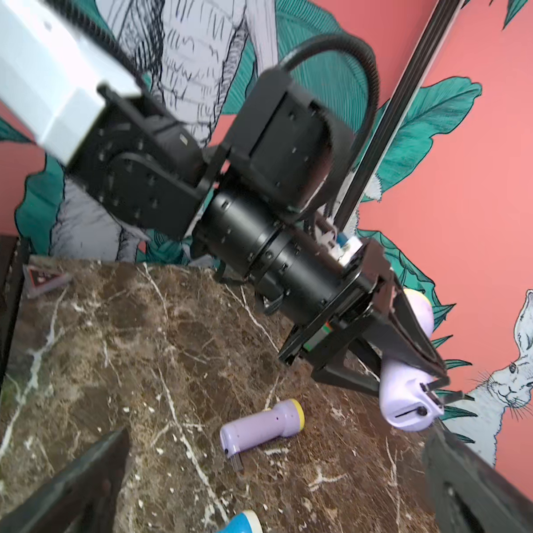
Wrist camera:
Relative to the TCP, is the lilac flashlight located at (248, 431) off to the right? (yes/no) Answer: no
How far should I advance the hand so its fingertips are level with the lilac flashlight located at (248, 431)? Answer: 8.1 in.
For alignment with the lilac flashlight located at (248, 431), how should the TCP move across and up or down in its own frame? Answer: 1.5 in left and 10.4 in down.
